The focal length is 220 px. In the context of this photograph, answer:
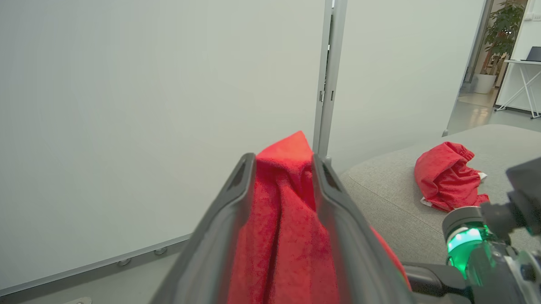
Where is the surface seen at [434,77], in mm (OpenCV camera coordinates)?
(780, -355, 1025)

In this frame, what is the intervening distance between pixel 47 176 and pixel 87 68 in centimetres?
28.3

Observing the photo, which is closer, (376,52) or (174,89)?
(174,89)

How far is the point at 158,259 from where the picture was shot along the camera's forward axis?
0.743 meters

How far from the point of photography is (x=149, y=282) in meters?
0.658

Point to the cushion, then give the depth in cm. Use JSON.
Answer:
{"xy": [446, 176], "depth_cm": 40.5}

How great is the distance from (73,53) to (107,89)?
90mm

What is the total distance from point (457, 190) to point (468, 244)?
1.009ft

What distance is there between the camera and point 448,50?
1.001 m

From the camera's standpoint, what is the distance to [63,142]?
0.516 m

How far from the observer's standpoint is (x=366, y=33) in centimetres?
77.5

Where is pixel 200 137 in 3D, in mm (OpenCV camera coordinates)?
(-205, -42, 658)

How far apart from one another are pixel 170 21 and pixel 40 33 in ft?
0.832

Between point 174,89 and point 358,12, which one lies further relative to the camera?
point 358,12

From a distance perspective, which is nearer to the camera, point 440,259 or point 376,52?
point 440,259

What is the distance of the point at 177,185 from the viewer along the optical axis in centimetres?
67.8

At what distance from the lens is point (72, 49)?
46.5 cm

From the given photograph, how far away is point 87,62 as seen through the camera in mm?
484
